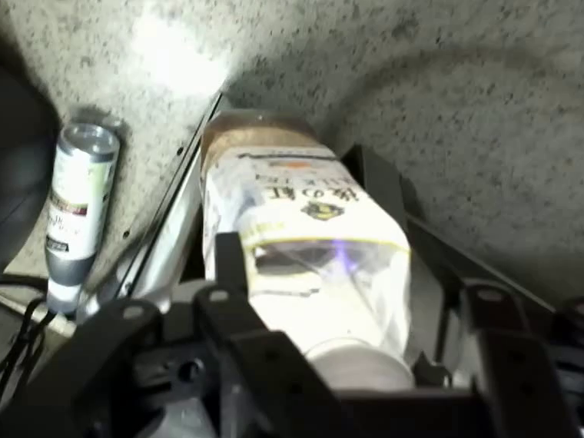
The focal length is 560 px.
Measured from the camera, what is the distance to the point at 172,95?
1.547 ft

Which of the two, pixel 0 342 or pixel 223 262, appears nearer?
pixel 223 262

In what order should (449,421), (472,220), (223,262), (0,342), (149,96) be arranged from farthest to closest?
(0,342) → (472,220) → (149,96) → (223,262) → (449,421)

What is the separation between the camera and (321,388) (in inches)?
3.56

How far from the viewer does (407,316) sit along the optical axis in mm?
167

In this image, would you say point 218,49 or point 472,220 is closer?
point 218,49

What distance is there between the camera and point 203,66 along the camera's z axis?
0.456 m

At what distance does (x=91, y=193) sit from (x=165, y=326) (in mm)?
390

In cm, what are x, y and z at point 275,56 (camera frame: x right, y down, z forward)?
(-1.4, -13.0, 45.0)

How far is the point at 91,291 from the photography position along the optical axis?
1.906 feet

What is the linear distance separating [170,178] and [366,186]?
8.77 inches

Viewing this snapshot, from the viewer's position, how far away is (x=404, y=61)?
448 mm

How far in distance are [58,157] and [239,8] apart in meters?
0.195

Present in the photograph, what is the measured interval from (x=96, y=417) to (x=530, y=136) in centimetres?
45.7

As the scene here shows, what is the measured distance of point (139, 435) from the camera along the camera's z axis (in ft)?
0.371

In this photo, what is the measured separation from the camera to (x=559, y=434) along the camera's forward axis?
82mm

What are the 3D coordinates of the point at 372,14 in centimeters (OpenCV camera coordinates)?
(5.8, -15.2, 42.9)

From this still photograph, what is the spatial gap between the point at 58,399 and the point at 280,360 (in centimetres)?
3.7

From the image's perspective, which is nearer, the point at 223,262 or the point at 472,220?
the point at 223,262

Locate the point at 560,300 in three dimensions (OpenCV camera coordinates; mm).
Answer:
(250, 77, 568)

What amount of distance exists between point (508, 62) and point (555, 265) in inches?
8.00

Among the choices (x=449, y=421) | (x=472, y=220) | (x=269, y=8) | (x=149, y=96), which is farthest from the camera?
(x=472, y=220)

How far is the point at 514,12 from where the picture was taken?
426 millimetres
